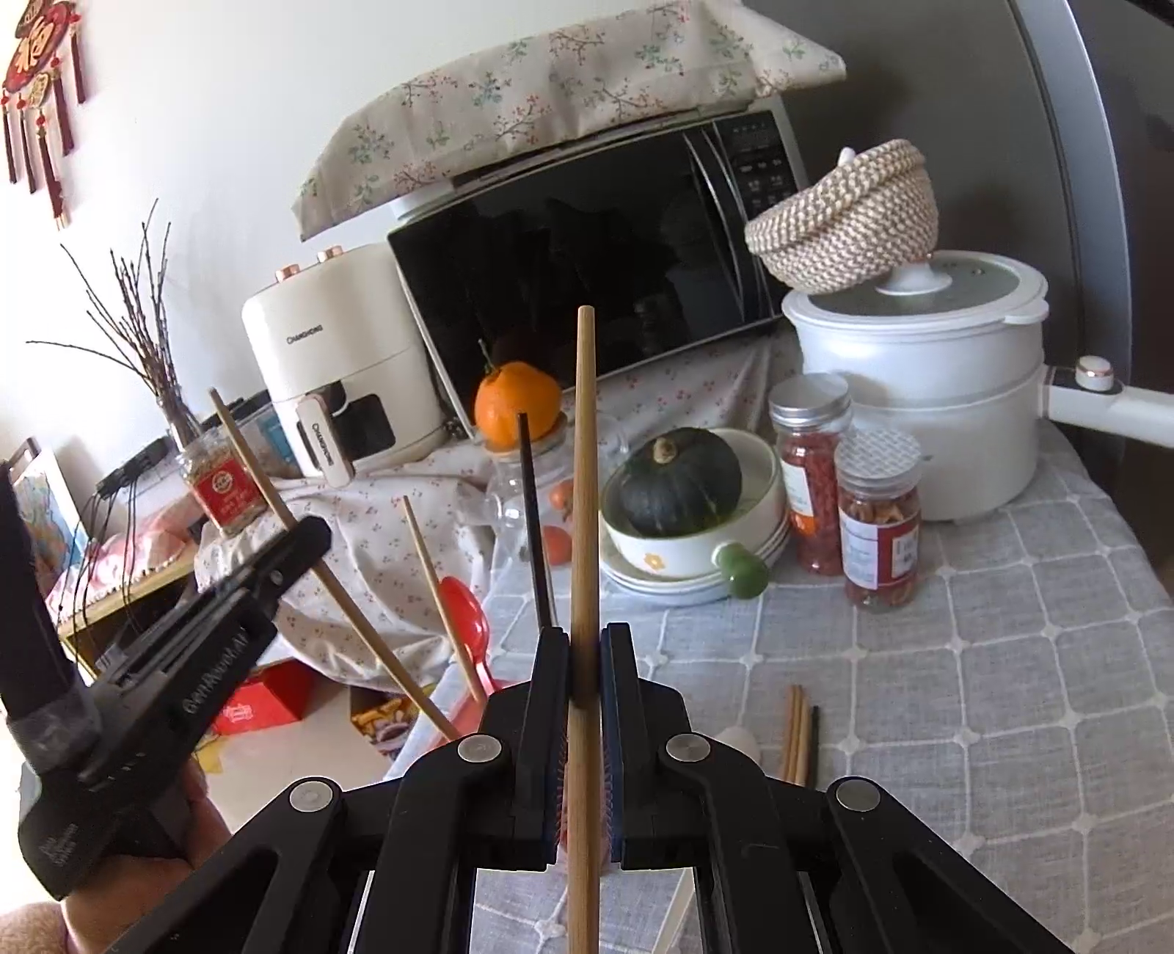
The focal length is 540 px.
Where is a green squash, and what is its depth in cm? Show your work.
Location: (679, 485)
Endpoints: (618, 503), (739, 463)
Size in the image = √((739 − 618)² + (503 − 463)²) = 127 px
Real size ≈ 10.0 cm
Depth = focal length × real size ÷ size in the image = 540 × 10.0 ÷ 127 = 42.5 cm
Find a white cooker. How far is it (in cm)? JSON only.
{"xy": [935, 346], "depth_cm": 29.2}
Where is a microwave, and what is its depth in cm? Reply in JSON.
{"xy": [629, 220], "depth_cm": 51.8}
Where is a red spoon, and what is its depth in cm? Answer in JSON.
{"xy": [467, 610], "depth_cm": 27.9}
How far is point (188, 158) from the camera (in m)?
0.608
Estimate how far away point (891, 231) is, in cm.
30.6
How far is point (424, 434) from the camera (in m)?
0.668
